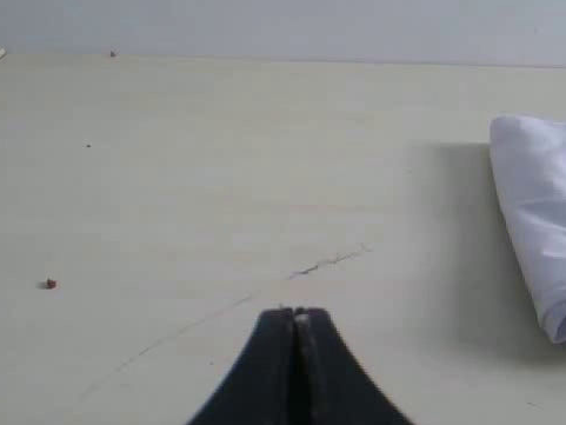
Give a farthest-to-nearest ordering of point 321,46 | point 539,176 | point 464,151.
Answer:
point 321,46 > point 464,151 > point 539,176

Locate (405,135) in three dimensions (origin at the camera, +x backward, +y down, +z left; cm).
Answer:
(-52.9, -7.0, -11.2)

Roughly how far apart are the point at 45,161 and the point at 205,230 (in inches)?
6.63

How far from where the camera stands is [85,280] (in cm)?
37.9

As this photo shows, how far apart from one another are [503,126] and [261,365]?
0.428 metres

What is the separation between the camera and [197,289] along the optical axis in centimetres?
37.4

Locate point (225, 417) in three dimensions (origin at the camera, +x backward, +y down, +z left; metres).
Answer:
(-0.078, 0.027, 0.008)

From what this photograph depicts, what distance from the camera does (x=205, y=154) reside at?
0.500 m

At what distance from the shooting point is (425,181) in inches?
18.50

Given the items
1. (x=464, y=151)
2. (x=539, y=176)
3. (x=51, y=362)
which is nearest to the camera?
(x=51, y=362)

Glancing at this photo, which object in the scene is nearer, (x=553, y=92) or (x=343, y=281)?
(x=343, y=281)

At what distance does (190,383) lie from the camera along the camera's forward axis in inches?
12.53

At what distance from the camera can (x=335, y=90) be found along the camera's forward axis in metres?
0.602

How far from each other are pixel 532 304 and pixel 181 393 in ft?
0.722

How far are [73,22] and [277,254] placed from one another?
412 mm

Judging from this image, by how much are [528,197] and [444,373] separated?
0.483 ft

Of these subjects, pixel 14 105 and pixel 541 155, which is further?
pixel 14 105

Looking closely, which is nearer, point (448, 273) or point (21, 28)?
point (448, 273)

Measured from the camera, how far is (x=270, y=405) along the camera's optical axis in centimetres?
8.1

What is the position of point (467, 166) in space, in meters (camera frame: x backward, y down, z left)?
(-0.489, -0.039, -0.156)

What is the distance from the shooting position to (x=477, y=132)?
21.01 inches

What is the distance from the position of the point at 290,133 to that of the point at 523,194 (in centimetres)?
21.3

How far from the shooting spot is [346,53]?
0.650 meters
